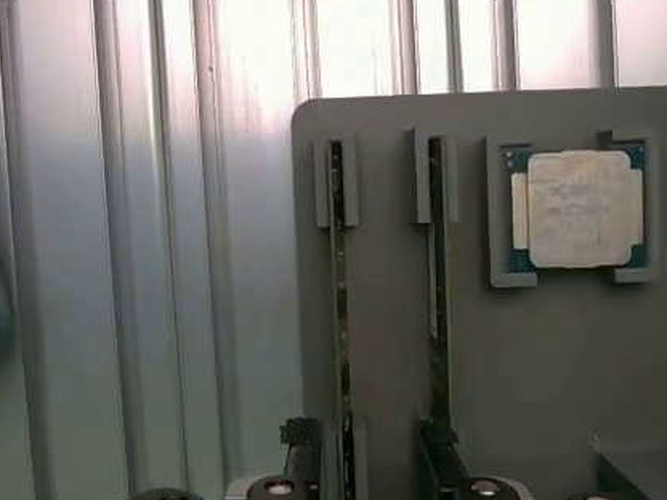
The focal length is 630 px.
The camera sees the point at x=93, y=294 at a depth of 256 millimetres.
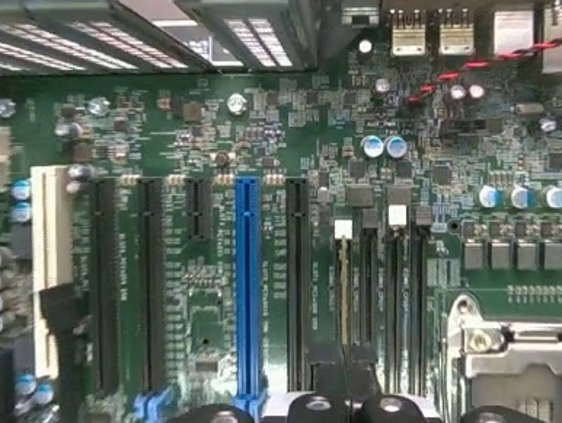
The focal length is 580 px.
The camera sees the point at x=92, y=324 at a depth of 247 millimetres.
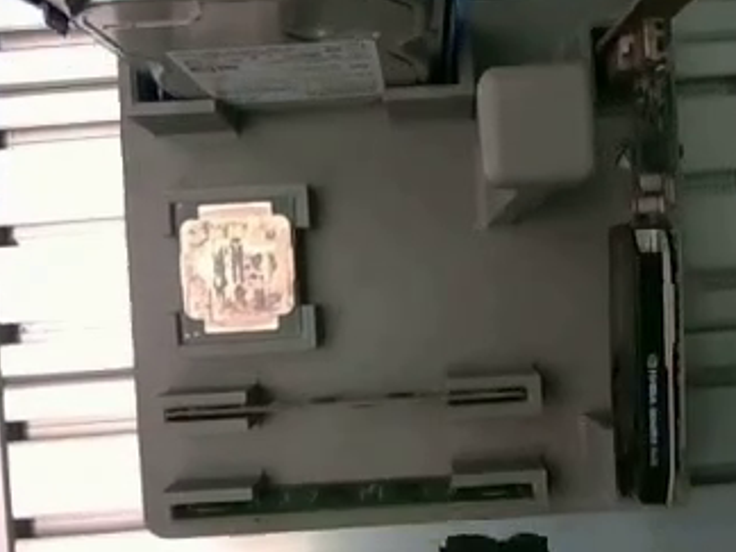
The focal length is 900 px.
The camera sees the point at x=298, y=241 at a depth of 356 millimetres.
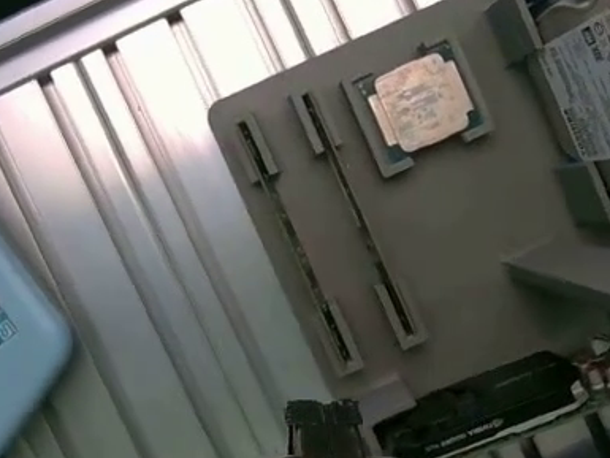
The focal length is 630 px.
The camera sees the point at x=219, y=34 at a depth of 341 millimetres.
